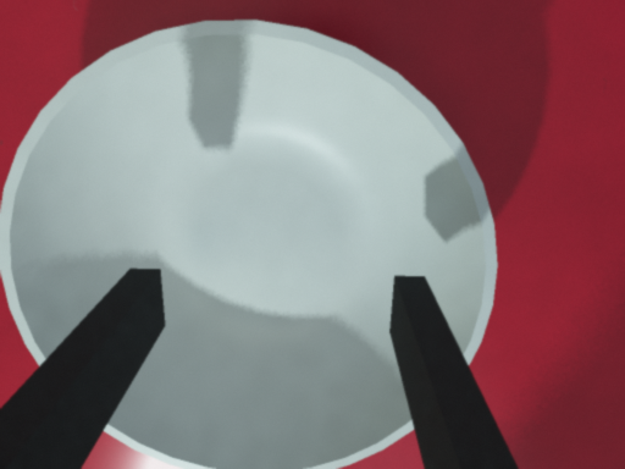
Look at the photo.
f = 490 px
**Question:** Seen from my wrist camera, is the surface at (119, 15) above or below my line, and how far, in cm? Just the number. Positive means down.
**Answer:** -7

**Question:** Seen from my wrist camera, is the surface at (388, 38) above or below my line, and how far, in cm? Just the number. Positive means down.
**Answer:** -7

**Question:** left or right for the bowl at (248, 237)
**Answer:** left

